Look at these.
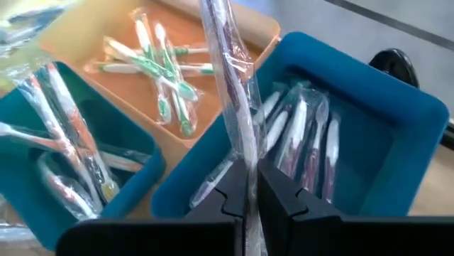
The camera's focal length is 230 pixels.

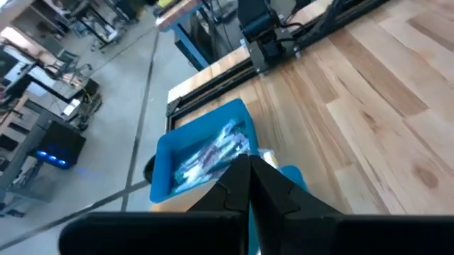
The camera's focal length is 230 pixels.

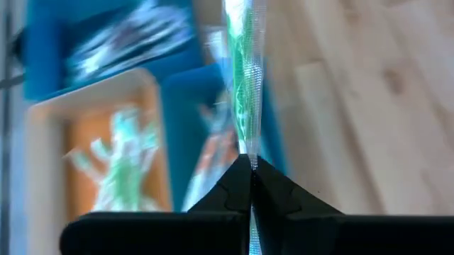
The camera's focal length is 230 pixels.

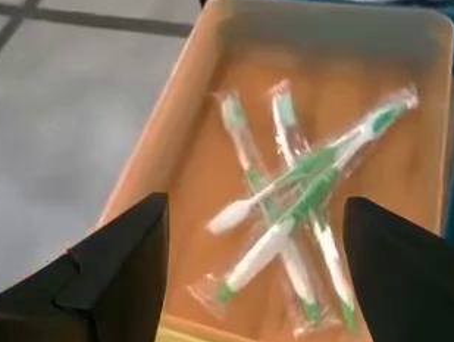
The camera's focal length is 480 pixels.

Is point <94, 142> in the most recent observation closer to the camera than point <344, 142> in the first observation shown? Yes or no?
no
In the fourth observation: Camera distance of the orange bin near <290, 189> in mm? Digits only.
332
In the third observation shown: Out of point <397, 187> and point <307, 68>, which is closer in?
point <397, 187>
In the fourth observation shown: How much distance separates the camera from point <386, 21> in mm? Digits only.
352
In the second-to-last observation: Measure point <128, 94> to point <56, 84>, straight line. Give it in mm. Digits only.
137
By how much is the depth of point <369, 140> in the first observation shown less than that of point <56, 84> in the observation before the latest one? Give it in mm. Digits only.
83
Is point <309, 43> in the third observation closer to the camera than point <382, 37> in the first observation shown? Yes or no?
yes
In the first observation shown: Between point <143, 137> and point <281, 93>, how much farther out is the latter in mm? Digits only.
51
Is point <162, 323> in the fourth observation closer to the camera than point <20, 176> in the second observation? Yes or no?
yes
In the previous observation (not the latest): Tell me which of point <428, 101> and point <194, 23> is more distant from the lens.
point <194, 23>
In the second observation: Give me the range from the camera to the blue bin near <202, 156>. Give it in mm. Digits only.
557
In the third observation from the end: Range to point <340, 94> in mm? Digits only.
470
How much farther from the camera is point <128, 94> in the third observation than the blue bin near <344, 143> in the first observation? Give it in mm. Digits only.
47
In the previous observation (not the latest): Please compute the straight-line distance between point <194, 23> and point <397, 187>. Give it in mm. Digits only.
356
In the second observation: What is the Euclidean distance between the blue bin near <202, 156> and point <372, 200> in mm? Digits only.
355
